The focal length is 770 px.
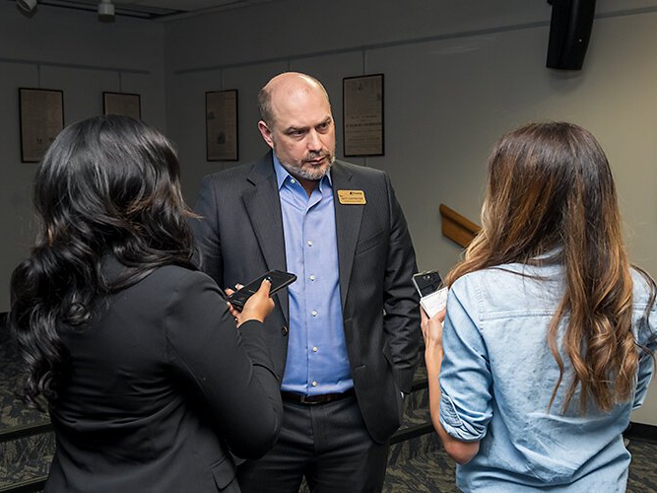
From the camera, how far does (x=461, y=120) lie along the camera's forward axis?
5354 mm

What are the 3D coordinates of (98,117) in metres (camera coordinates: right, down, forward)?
(-0.39, -0.22, 1.30)

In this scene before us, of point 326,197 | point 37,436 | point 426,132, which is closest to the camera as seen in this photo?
point 326,197

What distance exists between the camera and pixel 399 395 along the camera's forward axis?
87.6 inches

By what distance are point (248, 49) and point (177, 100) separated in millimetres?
1122

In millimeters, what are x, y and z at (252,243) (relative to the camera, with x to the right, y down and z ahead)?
(-210, -10, 2138)

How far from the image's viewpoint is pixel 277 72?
6527mm

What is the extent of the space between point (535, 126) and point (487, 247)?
0.75 ft

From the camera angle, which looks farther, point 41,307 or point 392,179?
point 392,179

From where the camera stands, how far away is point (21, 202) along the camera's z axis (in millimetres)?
6562

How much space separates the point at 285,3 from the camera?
251 inches

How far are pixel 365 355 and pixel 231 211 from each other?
1.79 ft

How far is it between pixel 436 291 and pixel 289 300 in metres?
0.61

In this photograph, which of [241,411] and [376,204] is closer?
[241,411]

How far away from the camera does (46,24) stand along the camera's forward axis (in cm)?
671

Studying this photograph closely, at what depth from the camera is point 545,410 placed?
1.34 m

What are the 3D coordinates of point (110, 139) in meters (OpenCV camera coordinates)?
(-0.36, -0.17, 1.26)

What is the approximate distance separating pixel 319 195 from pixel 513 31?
130 inches

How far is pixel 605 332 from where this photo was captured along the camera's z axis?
1299mm

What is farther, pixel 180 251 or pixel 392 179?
pixel 392 179

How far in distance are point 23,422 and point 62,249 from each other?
3097 millimetres

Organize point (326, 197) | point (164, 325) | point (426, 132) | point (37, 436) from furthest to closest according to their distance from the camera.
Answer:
point (426, 132) > point (37, 436) > point (326, 197) > point (164, 325)

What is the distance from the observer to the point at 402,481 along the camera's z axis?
3944 millimetres
